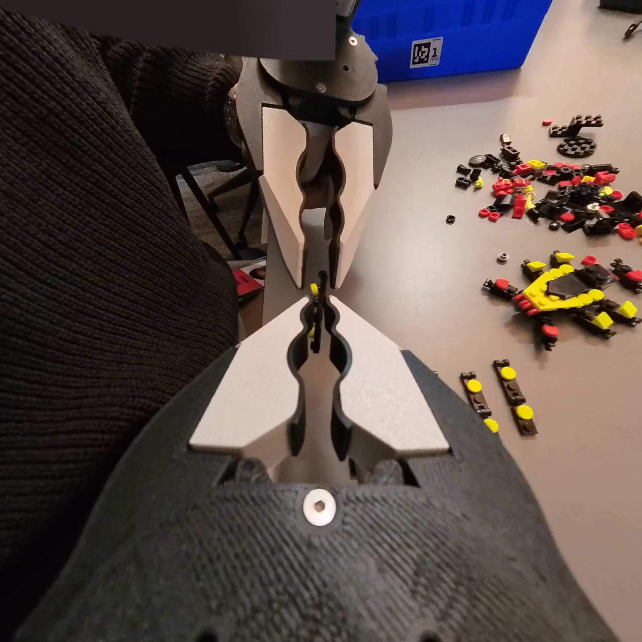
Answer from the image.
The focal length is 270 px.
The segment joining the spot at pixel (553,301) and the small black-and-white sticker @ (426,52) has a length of 16.3 inches.
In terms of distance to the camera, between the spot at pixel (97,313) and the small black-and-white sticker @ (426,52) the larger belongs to the small black-and-white sticker @ (426,52).
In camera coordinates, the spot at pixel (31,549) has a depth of 4.9 inches.
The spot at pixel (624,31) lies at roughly 15.0 inches from the camera.
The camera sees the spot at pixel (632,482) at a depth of 5.6 inches.
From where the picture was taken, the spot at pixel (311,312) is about 4.9 inches away.
